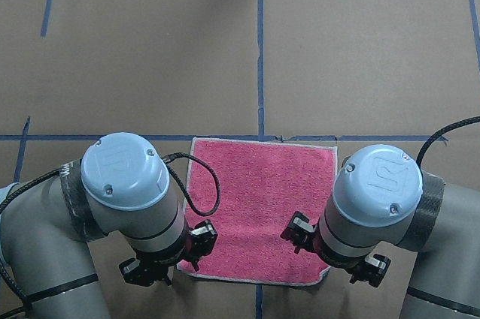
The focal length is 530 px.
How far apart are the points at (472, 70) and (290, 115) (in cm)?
34.2
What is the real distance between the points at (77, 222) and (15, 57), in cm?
58.4
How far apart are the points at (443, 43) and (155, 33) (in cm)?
53.4
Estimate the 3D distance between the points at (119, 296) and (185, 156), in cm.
25.1
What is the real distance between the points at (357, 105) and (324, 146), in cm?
10.2
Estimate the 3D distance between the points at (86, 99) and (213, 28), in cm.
26.6
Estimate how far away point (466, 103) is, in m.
0.93
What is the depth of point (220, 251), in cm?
82.0
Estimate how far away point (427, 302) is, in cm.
49.9
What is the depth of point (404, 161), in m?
0.49
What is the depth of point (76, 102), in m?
0.92
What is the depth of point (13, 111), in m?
0.91
